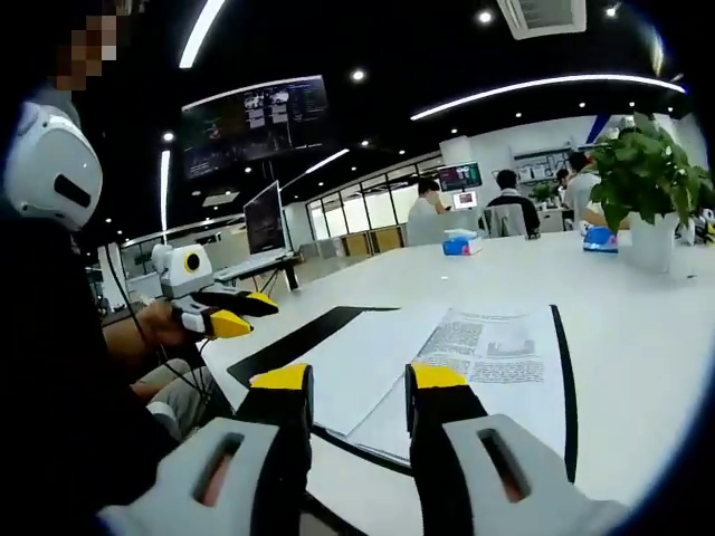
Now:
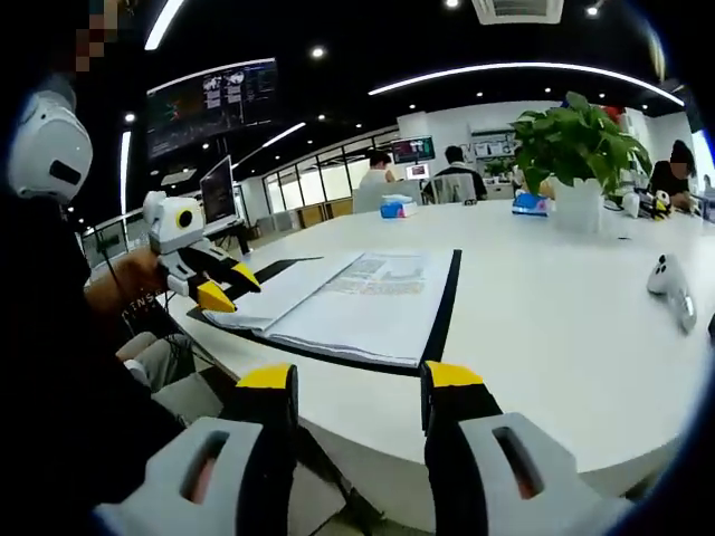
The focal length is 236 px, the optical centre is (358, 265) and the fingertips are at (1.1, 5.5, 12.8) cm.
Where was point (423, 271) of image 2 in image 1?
[536, 344]
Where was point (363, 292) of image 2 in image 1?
[473, 377]
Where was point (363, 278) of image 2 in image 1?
[465, 354]
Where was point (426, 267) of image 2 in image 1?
[535, 336]
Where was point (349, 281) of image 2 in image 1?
[448, 359]
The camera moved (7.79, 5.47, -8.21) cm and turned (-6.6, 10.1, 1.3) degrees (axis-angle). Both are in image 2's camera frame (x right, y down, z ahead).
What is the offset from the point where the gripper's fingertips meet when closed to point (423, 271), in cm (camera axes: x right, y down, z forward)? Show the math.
In image 1: (536, 344)
Lens distortion: too large to triangulate
Estimated depth ≈ 34.7 cm
Right of the camera ≈ 9.9 cm
Down from the camera ≈ 1.0 cm
From the fingertips = (right, down, depth) - fingertips = (9.9, 1.0, 34.7) - (1.1, 5.5, 12.8) = (8.8, -4.5, 21.9) cm
Between the fingers? no
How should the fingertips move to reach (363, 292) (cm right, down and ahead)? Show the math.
In image 1: (473, 377)
Lens distortion: too large to triangulate
Estimated depth ≈ 32.3 cm
Right of the camera = (x - centre x) * depth / focal length = (363 - 358) * 32.3 / 236 = 0.7 cm
Down from the camera = (y - centre y) * depth / focal length = (292 - 265) * 32.3 / 236 = 3.7 cm
From the fingertips = (right, down, depth) - fingertips = (0.7, 3.7, 32.3) - (1.1, 5.5, 12.8) = (-0.4, -1.8, 19.5) cm
Between the fingers? no
